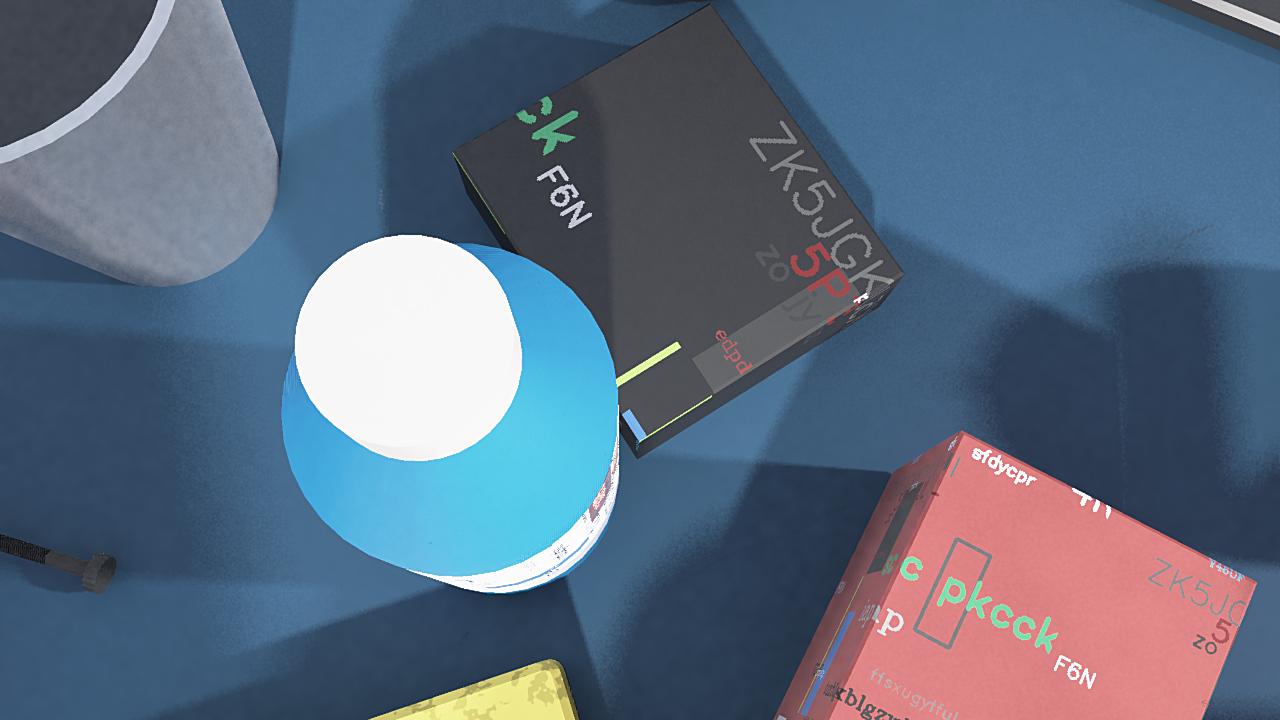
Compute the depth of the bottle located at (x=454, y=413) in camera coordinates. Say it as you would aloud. sixteen centimetres
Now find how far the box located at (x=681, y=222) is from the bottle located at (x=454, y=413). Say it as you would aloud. fourteen centimetres
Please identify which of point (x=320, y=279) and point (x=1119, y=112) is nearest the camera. point (x=320, y=279)
